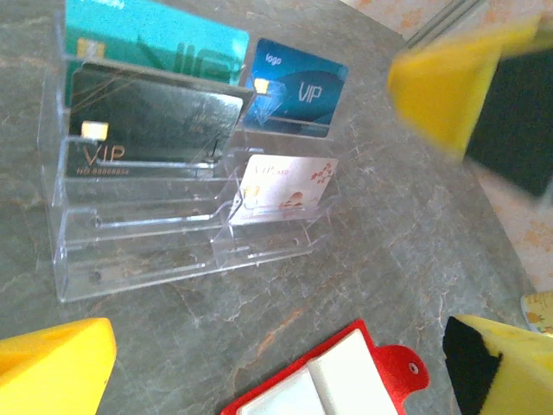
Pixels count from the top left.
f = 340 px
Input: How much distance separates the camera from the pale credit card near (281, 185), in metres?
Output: 0.251 metres
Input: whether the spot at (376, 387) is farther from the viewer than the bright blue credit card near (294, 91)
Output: Yes
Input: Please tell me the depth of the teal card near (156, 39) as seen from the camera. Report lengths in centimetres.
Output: 16.4 centimetres
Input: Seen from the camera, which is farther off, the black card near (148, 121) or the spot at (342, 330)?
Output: The spot at (342, 330)
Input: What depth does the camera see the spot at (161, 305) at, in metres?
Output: 0.212 metres
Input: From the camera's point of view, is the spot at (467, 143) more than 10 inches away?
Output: No
